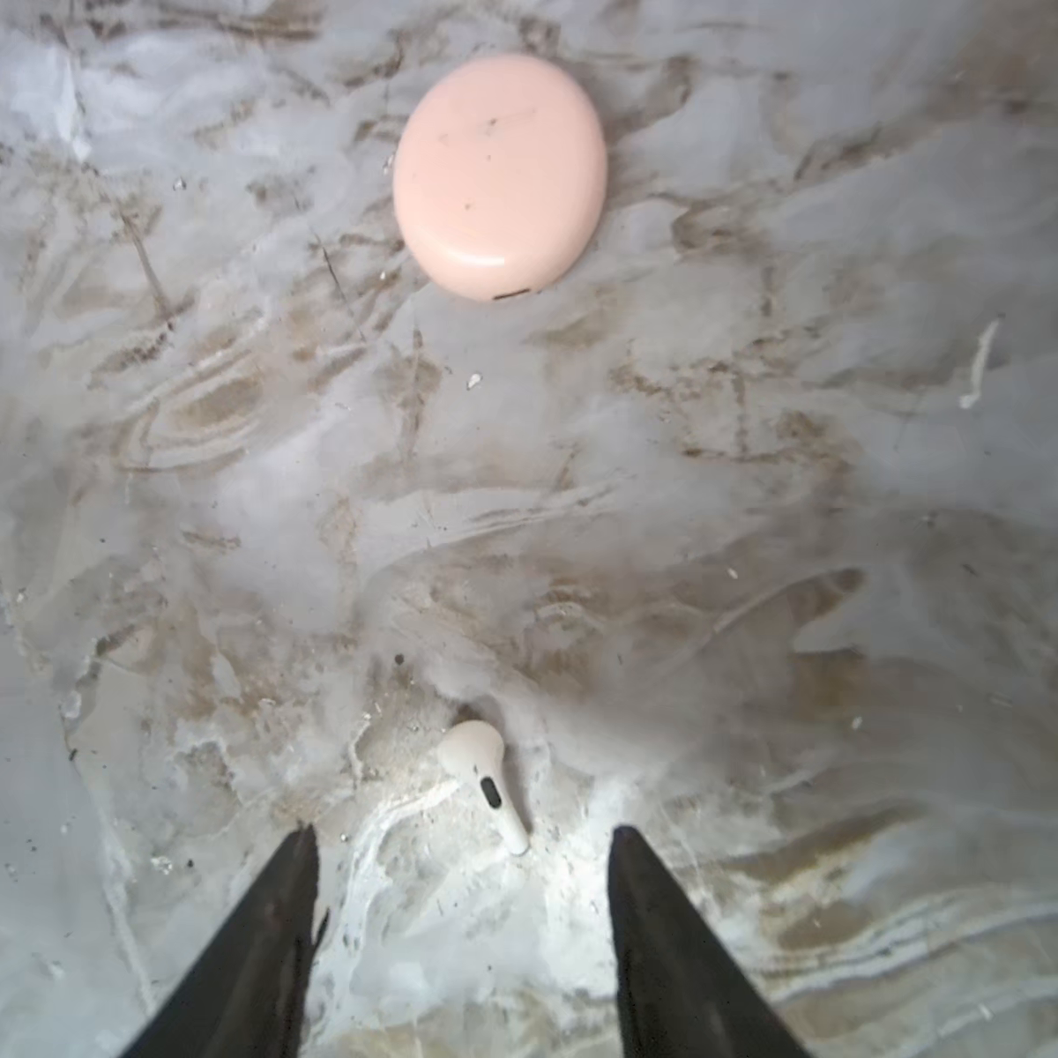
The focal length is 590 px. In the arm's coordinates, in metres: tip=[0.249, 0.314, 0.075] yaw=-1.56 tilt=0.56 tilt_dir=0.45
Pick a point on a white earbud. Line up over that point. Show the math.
White earbud: pixel (473, 747)
Going straight down, the gripper lands at: (516, 742)
Gap right in the picture ≈ -0.012 m
Gap up in the picture ≈ -0.002 m
Picture right, in the arm's axes = (cos(yaw), sin(yaw)) = (cos(-1.56), sin(-1.56)) = (0.011, -1.000)
Picture up, in the arm's axes = (-sin(yaw), cos(yaw)) = (1.000, 0.011)
Move = gap right × picture right + gap up × picture up = -0.012 × (0.011, -1.000) + (-0.002) × (1.000, 0.011) = (-0.002, 0.012) m
Target = tip + move = (0.249, 0.314) + (-0.002, 0.012) = (0.247, 0.326) m
Distance to move = √((-0.002)² + 0.012²) = 0.012 m
Lined up before moving (within 0.02 m)? 0.012 < 0.02, so yes
